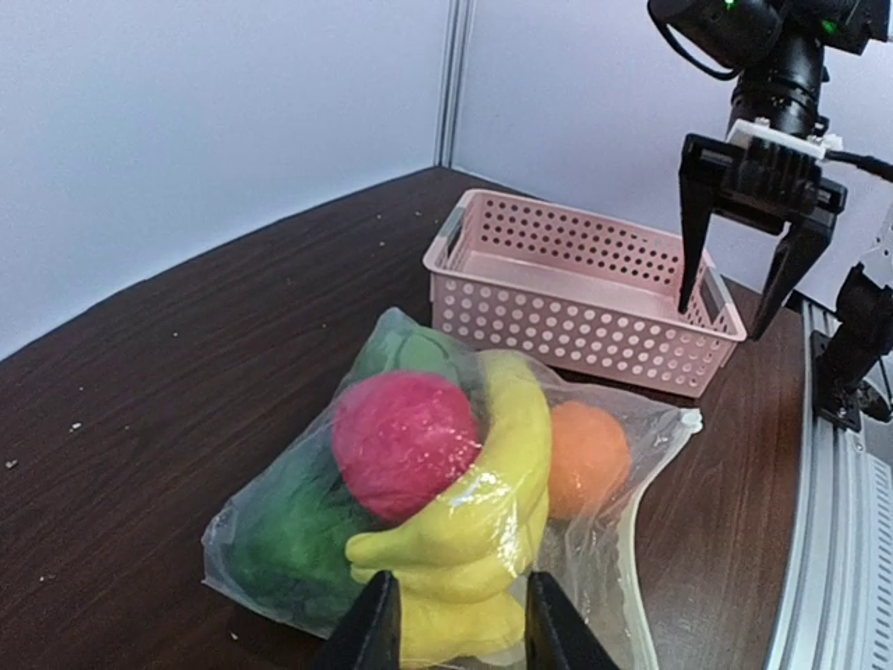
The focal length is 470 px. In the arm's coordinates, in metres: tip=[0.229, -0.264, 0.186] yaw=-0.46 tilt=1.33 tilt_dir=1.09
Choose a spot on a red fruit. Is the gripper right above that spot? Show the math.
Red fruit: at (403, 441)
Where the gripper would land: below the picture
Error right in the picture ≈ -0.019 m
Error up in the picture ≈ 0.089 m
Picture right, in the arm's axes = (cos(yaw), sin(yaw)) = (cos(-0.46), sin(-0.46)) = (0.896, -0.444)
Picture up, in the arm's axes = (-sin(yaw), cos(yaw)) = (0.444, 0.896)
Move = error right * picture right + error up * picture up = -0.019 * (0.896, -0.444) + 0.089 * (0.444, 0.896) = (0.022, 0.088) m
Goal = tip + move = (0.229, -0.264) + (0.022, 0.088) = (0.251, -0.176) m
Length of the move = sqrt(0.022^2 + 0.088^2) = 0.091 m
Lined up (within 0.02 m)? 0.091 >= 0.02, so no
